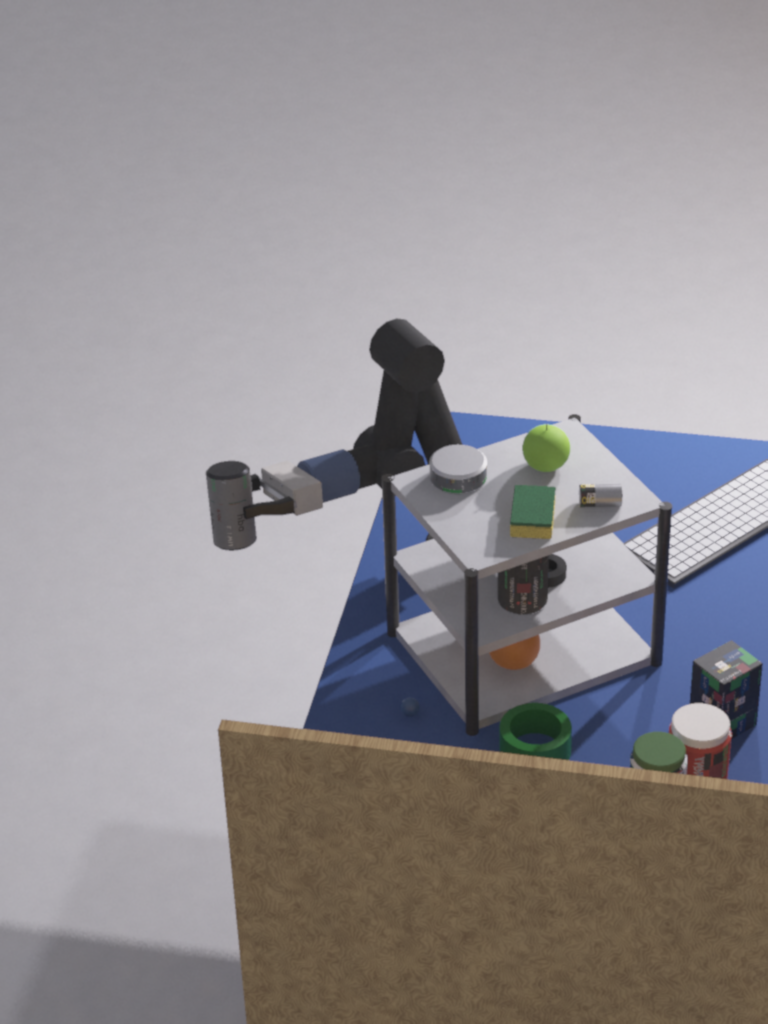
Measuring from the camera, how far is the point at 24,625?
16.110 ft

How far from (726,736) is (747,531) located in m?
0.61

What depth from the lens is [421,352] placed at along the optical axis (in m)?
3.33

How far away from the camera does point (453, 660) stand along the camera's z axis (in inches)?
135.02

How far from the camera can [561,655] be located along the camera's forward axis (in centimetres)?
343.2

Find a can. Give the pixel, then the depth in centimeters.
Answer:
(230,505), 331.1 centimeters

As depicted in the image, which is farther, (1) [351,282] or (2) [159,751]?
(1) [351,282]

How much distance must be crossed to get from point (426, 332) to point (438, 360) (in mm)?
2477

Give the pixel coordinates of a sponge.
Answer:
(533, 511)

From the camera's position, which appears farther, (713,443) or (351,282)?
(351,282)

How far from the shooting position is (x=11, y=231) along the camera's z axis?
6299mm

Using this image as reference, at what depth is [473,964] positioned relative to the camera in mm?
3038

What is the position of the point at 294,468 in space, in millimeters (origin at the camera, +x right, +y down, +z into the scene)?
(-136, -66, 3403)

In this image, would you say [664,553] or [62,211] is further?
[62,211]

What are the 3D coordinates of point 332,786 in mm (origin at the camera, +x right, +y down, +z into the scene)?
(-66, 354, 2888)

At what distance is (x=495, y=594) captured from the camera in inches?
131.05

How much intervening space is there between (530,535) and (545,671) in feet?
0.97

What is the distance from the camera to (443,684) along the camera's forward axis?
338.6 centimetres

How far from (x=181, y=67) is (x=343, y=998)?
14.841 feet
